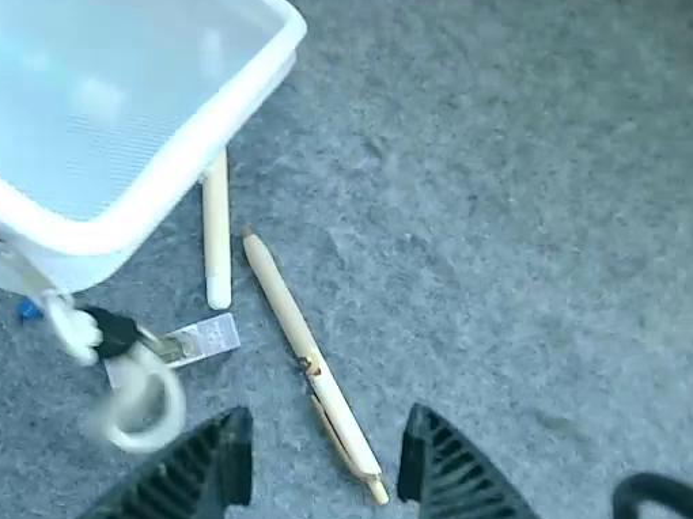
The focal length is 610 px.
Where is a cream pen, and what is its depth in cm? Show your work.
Pixel: (305, 358)
Edges: (243, 234), (382, 504)
Span in the image = √((382 - 243)² + (504 - 234)²) = 304 px
Real span ≈ 14.0 cm
Depth = focal length × real span / span in the image = 610 × 14.0 / 304 = 28.1 cm
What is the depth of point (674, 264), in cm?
31.4
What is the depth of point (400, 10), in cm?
32.6
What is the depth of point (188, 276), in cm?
29.3
